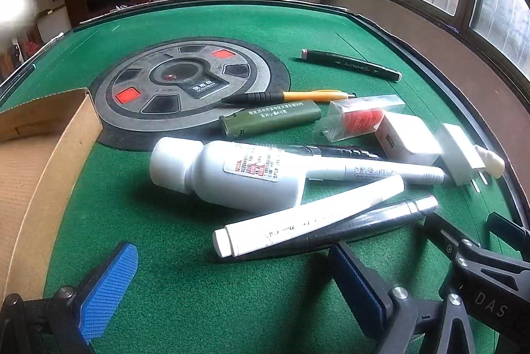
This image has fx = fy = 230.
Q1. What would you say the width of the white marker is? Answer in a sentence.
A1. A grasp on the white marker requires a jaw opening of about 13 millimetres.

